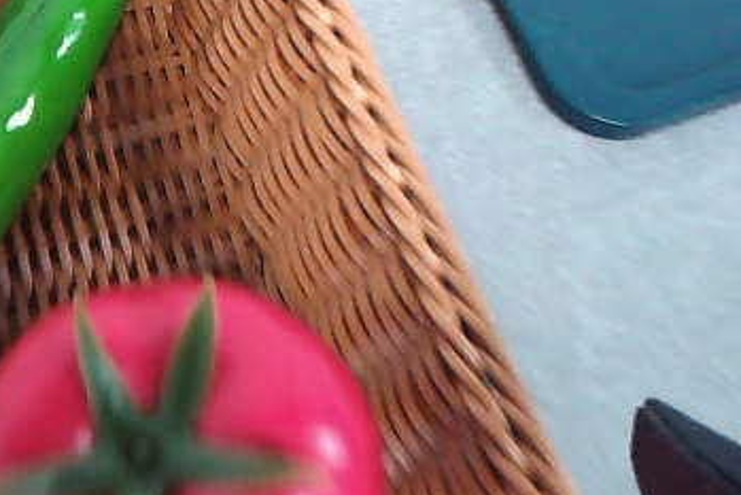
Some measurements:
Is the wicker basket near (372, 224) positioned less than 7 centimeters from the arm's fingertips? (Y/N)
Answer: N
